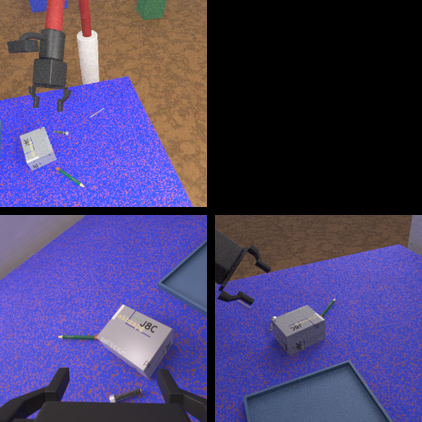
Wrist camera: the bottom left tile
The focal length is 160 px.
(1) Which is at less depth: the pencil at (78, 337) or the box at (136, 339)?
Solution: It's the box.
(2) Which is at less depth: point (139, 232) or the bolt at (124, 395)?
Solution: It's the bolt at (124, 395).
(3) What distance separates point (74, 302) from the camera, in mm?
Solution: It's about 354 millimeters away.
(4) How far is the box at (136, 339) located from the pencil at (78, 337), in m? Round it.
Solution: Somewhere around 0.12 meters.
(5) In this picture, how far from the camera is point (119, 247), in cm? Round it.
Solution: About 40 centimeters.
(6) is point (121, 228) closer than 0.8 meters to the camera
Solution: Yes
